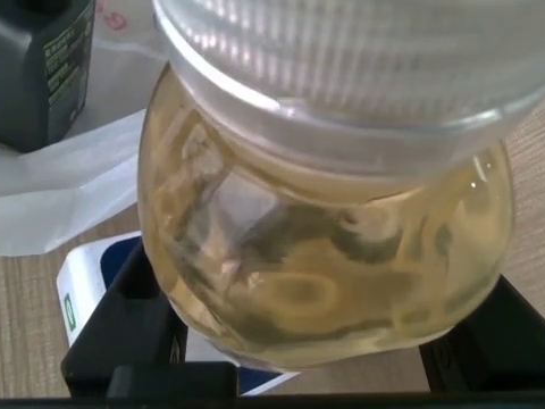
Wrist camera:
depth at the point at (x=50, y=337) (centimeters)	18.8
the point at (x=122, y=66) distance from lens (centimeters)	28.8
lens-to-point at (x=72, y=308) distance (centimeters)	17.4
